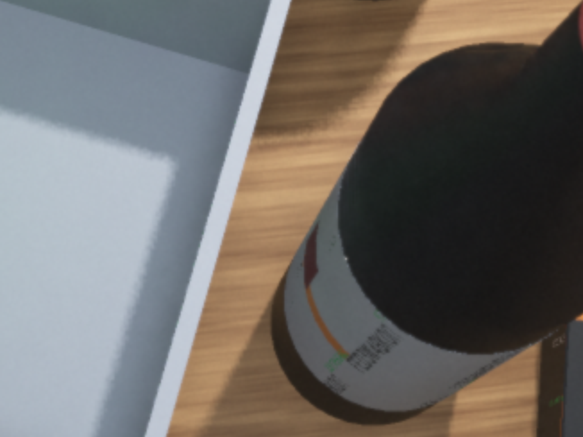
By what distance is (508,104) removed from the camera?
314 millimetres

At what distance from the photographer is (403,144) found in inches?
13.75

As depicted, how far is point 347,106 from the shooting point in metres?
0.568

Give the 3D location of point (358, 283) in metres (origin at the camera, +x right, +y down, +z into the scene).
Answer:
(0.018, 0.018, 0.392)

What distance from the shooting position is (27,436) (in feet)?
1.685

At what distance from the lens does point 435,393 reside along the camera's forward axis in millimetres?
460

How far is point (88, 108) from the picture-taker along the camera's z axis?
0.550 m

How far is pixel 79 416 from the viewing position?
1.700 ft

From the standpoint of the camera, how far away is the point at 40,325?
52.5 centimetres

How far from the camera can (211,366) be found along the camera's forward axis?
53.3cm
